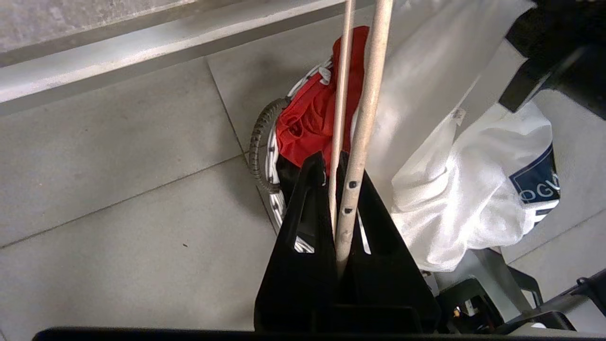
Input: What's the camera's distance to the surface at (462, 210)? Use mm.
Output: 376
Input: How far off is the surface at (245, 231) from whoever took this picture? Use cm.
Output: 75.6
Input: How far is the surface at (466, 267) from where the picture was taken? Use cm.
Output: 60.9
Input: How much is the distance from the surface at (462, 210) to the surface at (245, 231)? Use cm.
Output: 51.6
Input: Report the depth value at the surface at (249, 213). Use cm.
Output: 75.5
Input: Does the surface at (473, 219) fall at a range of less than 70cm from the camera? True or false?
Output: True.
